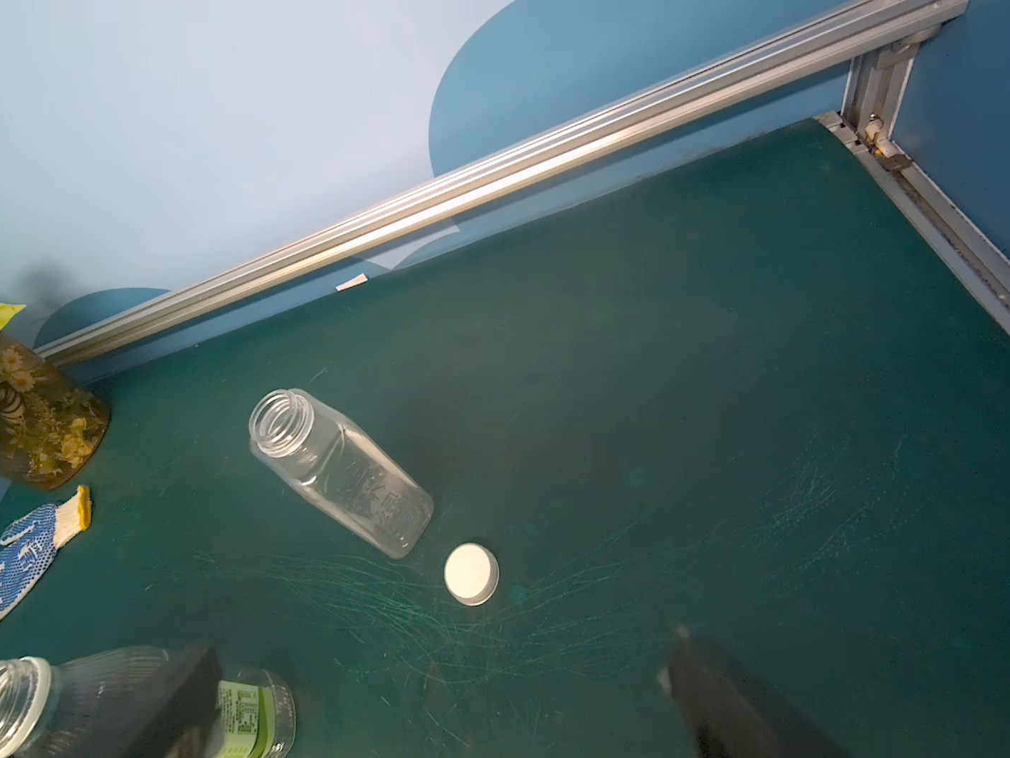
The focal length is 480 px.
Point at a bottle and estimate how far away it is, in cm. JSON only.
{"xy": [310, 443], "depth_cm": 30.5}
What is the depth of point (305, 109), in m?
0.48
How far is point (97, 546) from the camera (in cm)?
58.5
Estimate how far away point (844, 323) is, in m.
0.35
